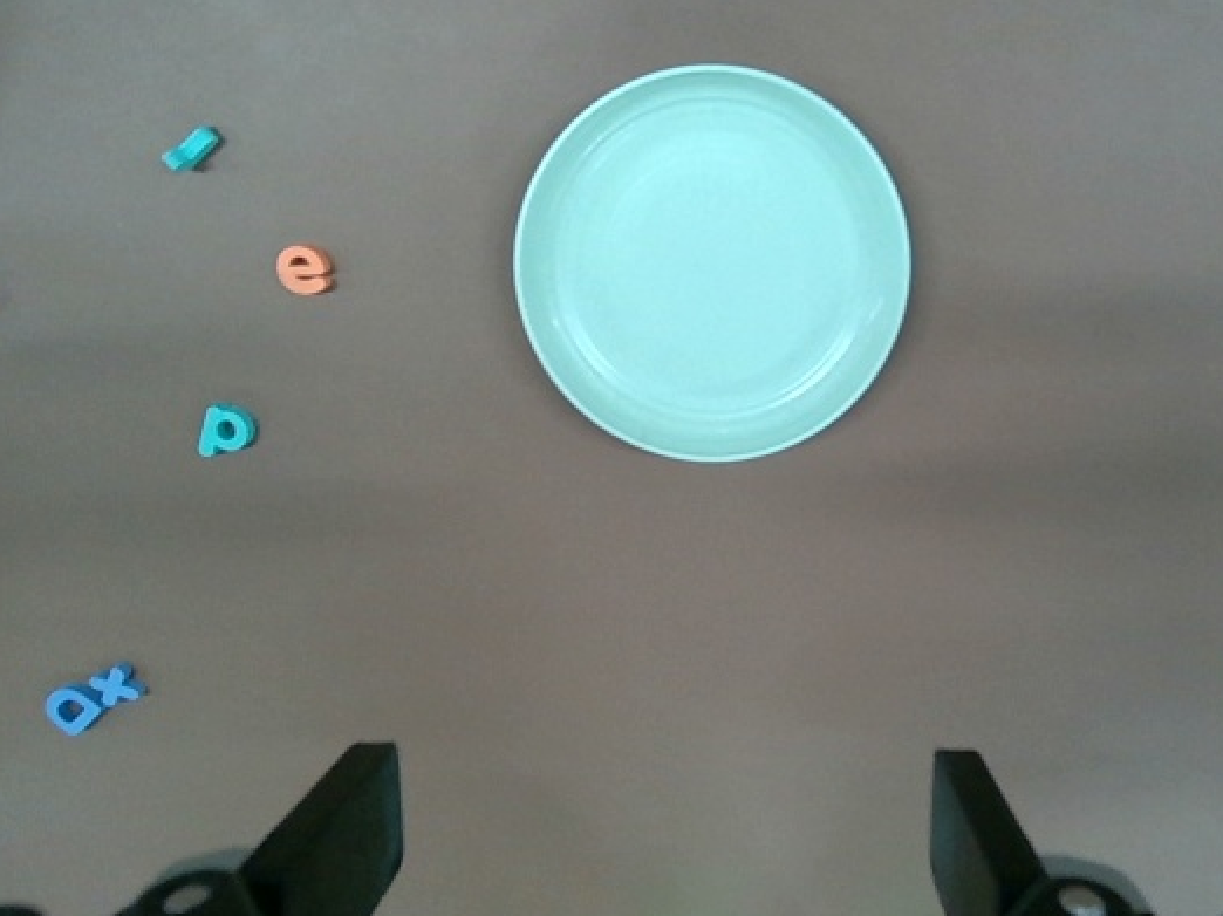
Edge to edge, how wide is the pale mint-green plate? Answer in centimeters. 19.8 cm.
